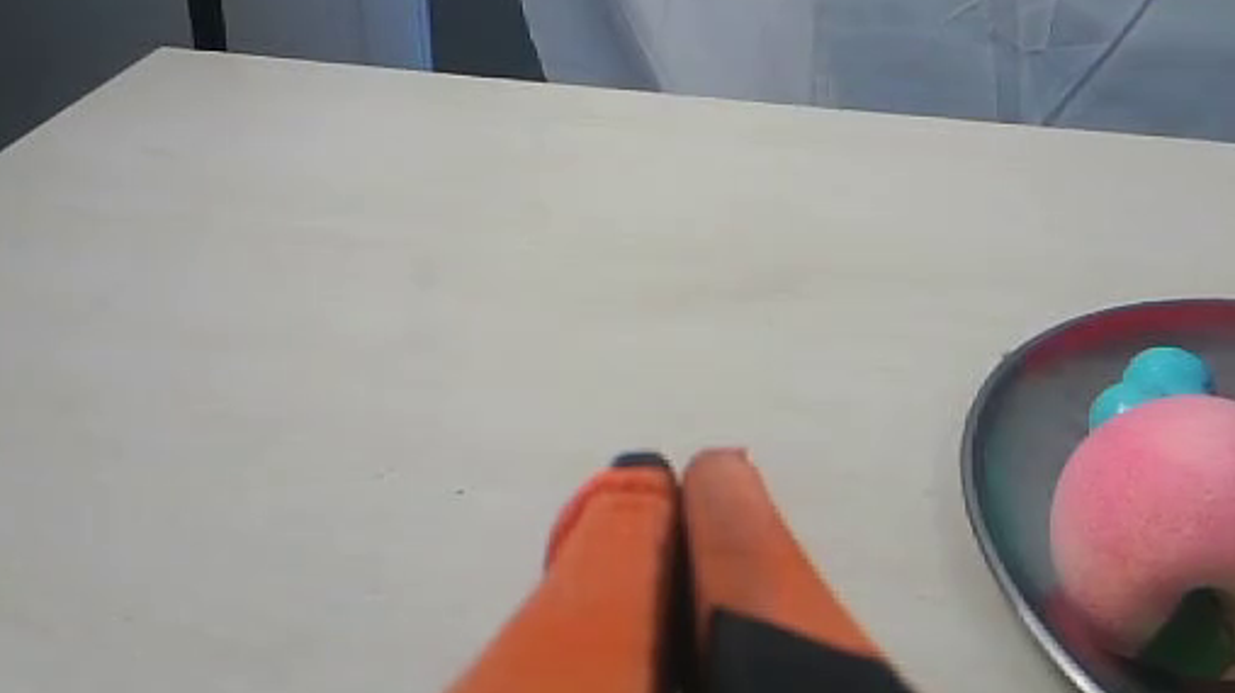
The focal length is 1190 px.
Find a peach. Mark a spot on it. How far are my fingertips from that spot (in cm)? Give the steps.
Where the fingertips would meet: at (688, 537), depth: about 12.0 cm
Peach: at (1197, 521), depth: about 31.5 cm
Forward = object depth - fingertip depth = 31.5 - 12.0 = 19.5 cm
Right of the fingertips: about 13.5 cm
Down from the fingertips: about 4.7 cm
Total distance = sqrt(forward^2 + right^2 + down^2) = sqrt(19.5^2 + 13.5^2 + 4.7^2) = 24.2 cm
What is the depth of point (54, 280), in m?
0.51
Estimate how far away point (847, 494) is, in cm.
40.7
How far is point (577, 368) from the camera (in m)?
0.47
